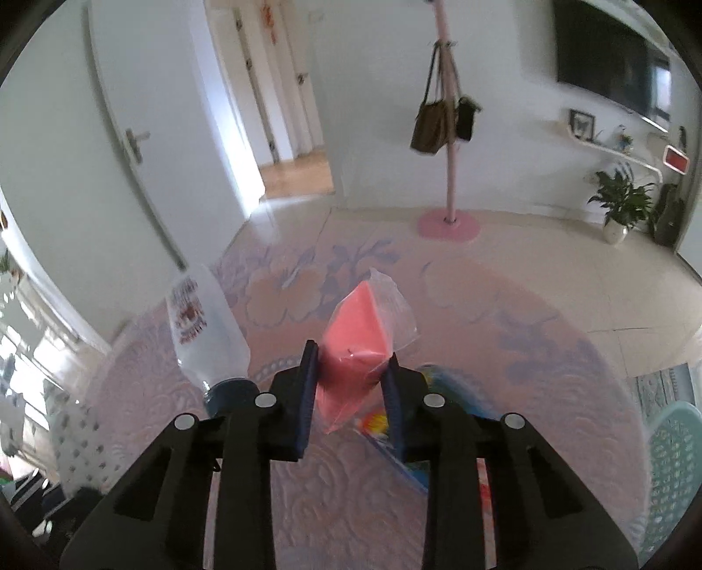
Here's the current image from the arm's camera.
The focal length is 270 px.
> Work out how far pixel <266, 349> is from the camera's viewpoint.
21.0 cm
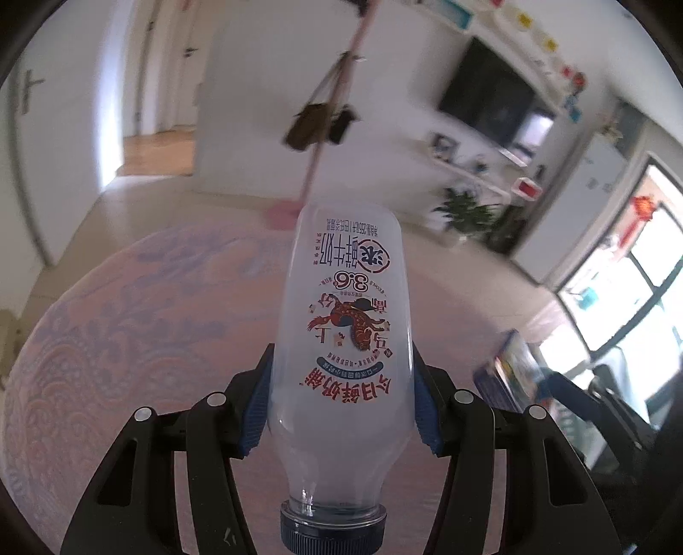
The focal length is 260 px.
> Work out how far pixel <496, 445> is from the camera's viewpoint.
6.1 cm
